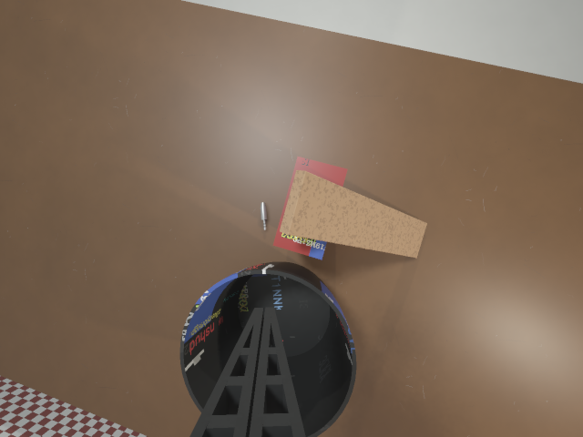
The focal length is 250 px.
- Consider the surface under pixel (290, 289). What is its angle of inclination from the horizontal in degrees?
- 0 deg.
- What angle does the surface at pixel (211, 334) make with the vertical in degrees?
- 7 deg.
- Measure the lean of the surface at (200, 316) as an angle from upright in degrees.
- 4 deg.
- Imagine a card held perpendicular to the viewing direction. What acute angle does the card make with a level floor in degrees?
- 6 deg.
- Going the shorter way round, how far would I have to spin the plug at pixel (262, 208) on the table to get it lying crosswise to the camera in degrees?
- 85 deg.
